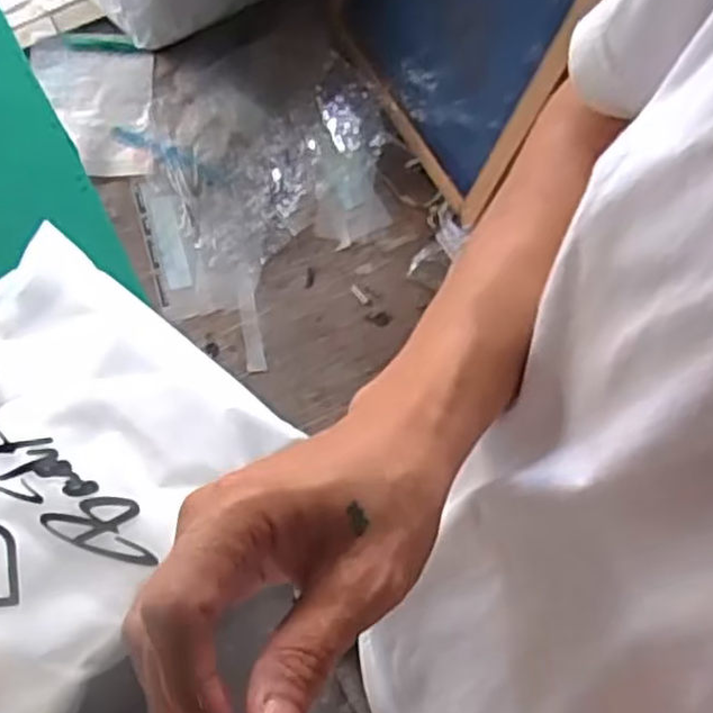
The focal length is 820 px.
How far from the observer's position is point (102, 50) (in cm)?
166.5

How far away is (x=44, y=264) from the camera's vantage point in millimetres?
599

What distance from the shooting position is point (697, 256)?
25.4 cm

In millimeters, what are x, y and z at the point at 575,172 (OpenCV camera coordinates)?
(88, -72, 378)

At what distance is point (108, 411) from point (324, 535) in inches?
13.20

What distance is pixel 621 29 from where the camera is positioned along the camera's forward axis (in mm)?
362

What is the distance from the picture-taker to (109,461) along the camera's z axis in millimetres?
528

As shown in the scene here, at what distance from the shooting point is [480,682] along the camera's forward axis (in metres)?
0.352

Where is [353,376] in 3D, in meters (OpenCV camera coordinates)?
(-0.014, 0.046, 1.491)

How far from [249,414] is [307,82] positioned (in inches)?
51.31

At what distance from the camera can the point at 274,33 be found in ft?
5.641

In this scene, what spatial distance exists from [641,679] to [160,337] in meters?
0.405

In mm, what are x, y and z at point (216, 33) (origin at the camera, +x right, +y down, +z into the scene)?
(-283, -601, 1690)

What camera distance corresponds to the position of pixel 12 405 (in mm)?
541

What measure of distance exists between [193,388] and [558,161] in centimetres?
28.9

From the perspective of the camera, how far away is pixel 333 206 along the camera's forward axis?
61.55 inches
